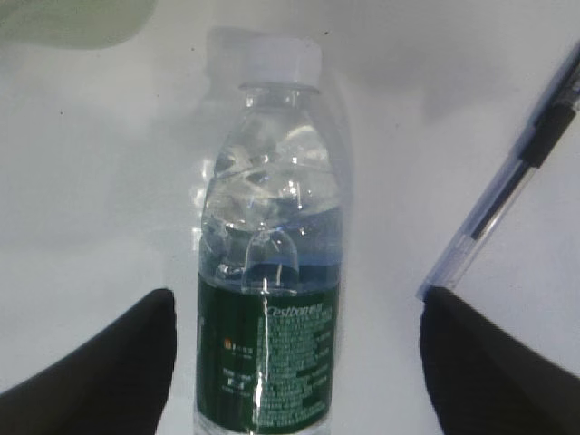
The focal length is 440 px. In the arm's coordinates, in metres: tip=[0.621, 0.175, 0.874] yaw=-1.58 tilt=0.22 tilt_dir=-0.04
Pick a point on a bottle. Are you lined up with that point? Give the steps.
Bottle: at (270, 273)
Where the gripper would land: (296, 271)
Offset right in the picture ≈ -0.010 m
Offset up in the picture ≈ 0.000 m
Picture right, in the arm's axes = (cos(yaw), sin(yaw)) = (cos(-1.58), sin(-1.58)) = (-0.009, -1.000)
Picture up, in the arm's axes = (-sin(yaw), cos(yaw)) = (1.000, -0.009)
Move = offset right × picture right + offset up × picture up = -0.010 × (-0.009, -1.000) + 0.000 × (1.000, -0.009) = (0.000, 0.010) m
New position = tip + move = (0.621, 0.175) + (0.000, 0.010) = (0.621, 0.185) m
Length of the move = √(0.000² + 0.010²) = 0.010 m
Lined up (within 0.02 m)? 0.010 < 0.02, so yes
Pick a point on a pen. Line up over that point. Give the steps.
Pen: at (507, 190)
Where the gripper would land: (296, 271)
Offset right in the picture ≈ 0.101 m
Offset up in the picture ≈ 0.024 m
Picture right, in the arm's axes = (cos(yaw), sin(yaw)) = (cos(-1.58), sin(-1.58)) = (-0.009, -1.000)
Picture up, in the arm's axes = (-sin(yaw), cos(yaw)) = (1.000, -0.009)
Move = offset right × picture right + offset up × picture up = 0.101 × (-0.009, -1.000) + 0.024 × (1.000, -0.009) = (0.023, -0.101) m
New position = tip + move = (0.621, 0.175) + (0.023, -0.101) = (0.644, 0.074) m
Length of the move = √(0.023² + (-0.101)²) = 0.104 m
Lined up before the move (within 0.02 m)? 0.104 ≥ 0.02, so no
